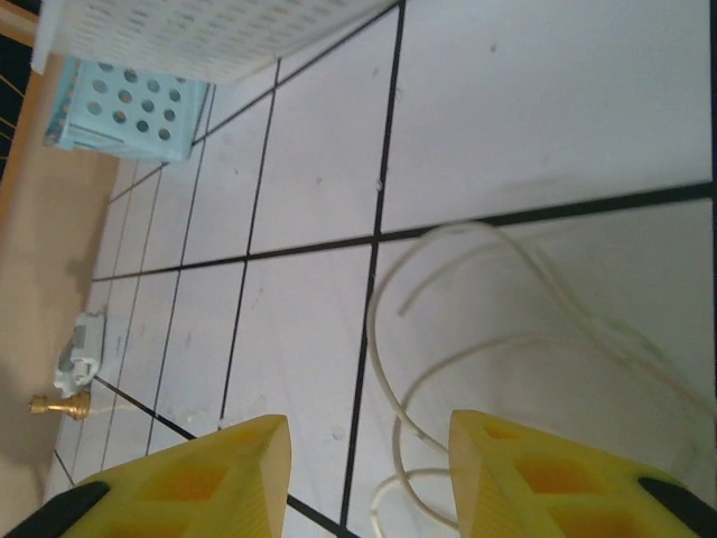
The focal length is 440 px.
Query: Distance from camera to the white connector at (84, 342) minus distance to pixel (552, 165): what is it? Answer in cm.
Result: 30.6 centimeters
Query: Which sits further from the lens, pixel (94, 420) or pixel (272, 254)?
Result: pixel (94, 420)
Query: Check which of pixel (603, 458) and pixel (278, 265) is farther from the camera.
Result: pixel (278, 265)
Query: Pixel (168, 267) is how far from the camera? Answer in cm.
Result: 33.2 centimeters
